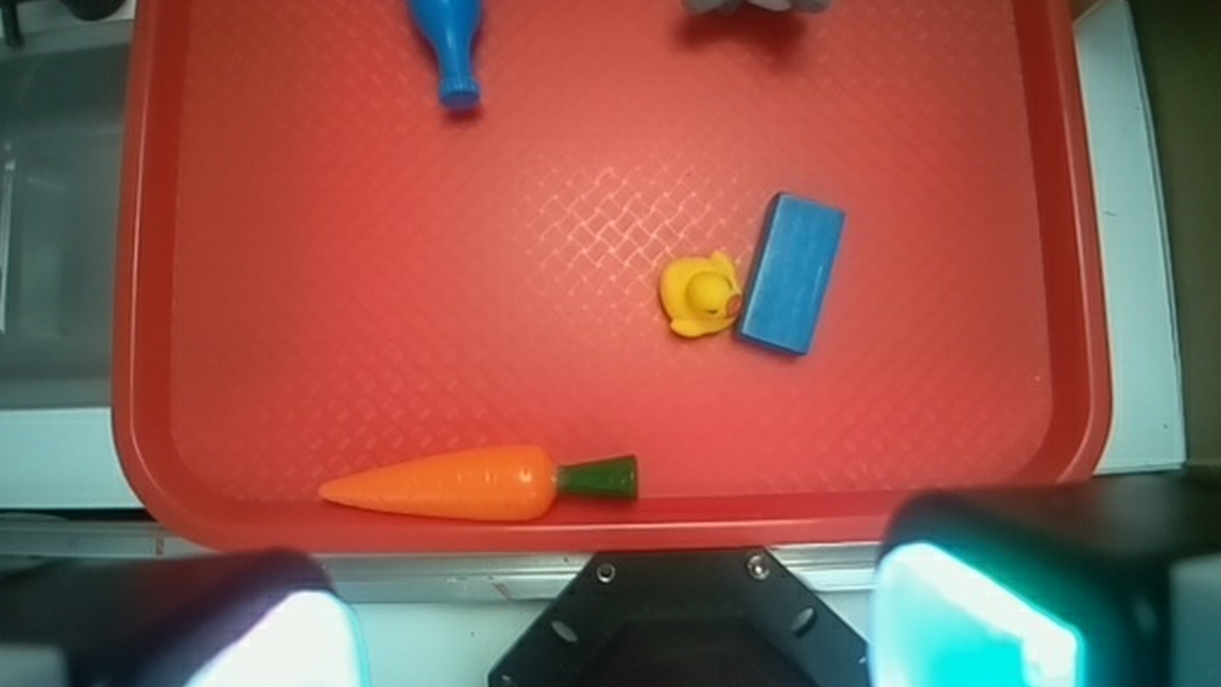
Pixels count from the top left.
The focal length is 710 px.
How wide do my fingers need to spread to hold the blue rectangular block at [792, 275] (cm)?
3.1 cm
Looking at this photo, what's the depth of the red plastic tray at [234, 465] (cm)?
29.3 cm
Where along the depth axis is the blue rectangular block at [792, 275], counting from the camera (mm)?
285 mm
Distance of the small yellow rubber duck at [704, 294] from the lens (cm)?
27.8 cm
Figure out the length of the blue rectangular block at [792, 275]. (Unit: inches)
2.5 in
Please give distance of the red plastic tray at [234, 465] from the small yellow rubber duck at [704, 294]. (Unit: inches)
8.3 in
